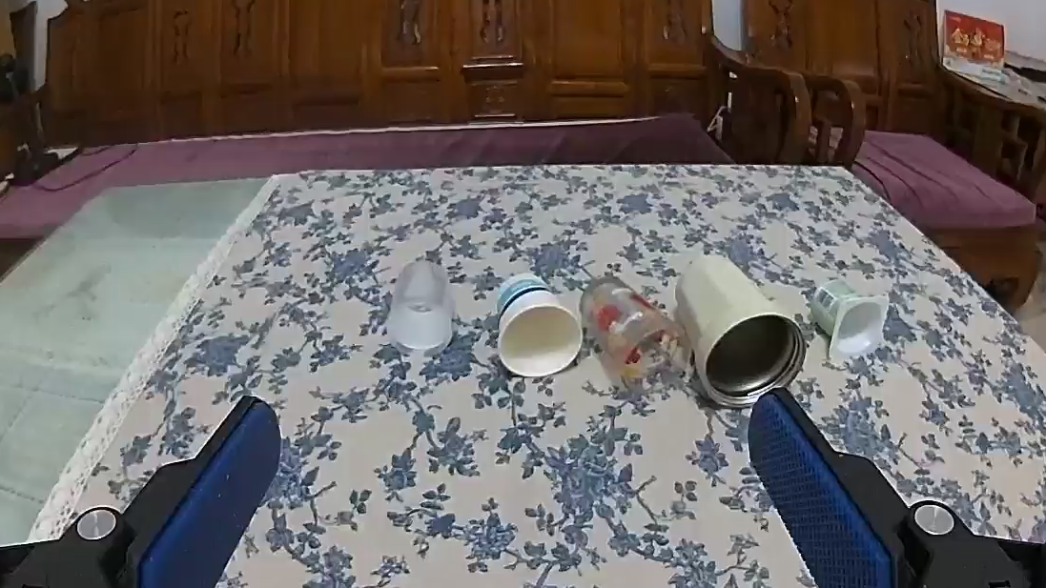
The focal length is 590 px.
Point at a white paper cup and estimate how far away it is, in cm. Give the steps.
Position in the image: (541, 332)
Edge pixels: (499, 326), (580, 324)
Apparent size = √((580 - 499)² + (326 - 324)²) = 81 px
Physical size ≈ 6.8 cm
Distance = focal length · physical size / apparent size = 590 · 6.8 / 81 = 49.5 cm
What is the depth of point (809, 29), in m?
1.478
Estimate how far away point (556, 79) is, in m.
1.522
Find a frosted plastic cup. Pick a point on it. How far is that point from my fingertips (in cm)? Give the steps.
Where the fingertips would meet: pixel (515, 385), depth ≈ 13.1 cm
Frosted plastic cup: pixel (423, 297), depth ≈ 52.4 cm
Forward = object depth - fingertip depth = 52.4 - 13.1 = 39.3 cm
Right of the fingertips ≈ -8.3 cm
Down from the fingertips ≈ 2.4 cm
Distance = √(forward² + right² + down²) = √(39.3² + (-8.3)² + 2.4²) = 40.2 cm
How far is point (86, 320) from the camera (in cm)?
55.9
